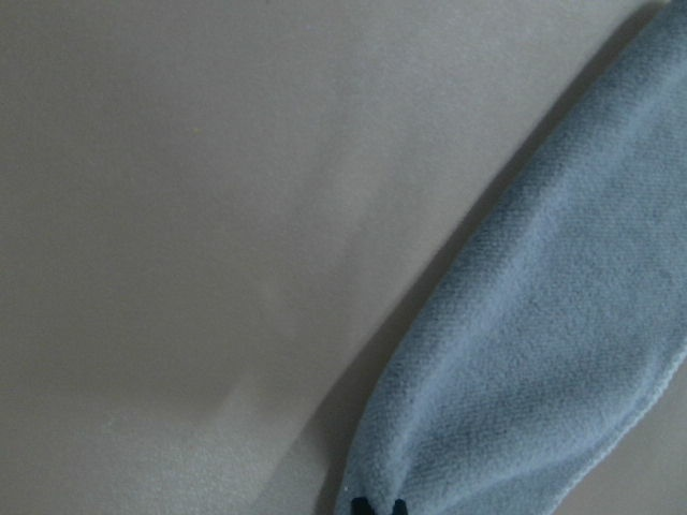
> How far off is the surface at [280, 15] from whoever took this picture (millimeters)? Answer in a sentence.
The surface at [280, 15] appears at a camera distance of 142 millimeters.
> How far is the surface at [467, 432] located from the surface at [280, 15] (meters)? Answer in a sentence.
distance from the surface at [467, 432] to the surface at [280, 15] is roughly 0.150 meters
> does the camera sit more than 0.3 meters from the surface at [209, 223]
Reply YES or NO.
NO
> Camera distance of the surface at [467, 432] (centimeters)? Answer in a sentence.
The z-distance from the camera to the surface at [467, 432] is 17.9 centimeters.
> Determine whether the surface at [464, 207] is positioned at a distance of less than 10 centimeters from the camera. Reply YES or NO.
NO
